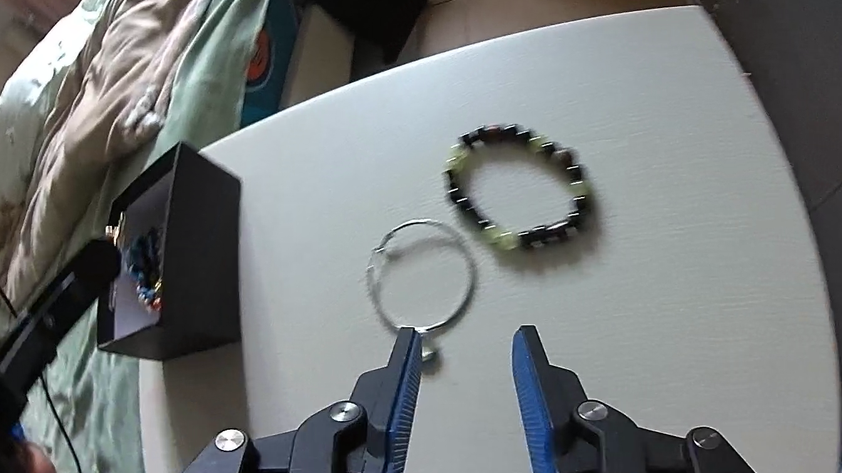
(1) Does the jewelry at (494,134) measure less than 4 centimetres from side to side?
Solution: no
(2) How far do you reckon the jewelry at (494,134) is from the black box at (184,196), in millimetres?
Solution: 177 millimetres
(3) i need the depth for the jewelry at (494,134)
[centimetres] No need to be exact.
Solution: 18 centimetres
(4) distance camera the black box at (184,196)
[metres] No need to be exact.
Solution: 0.18 metres
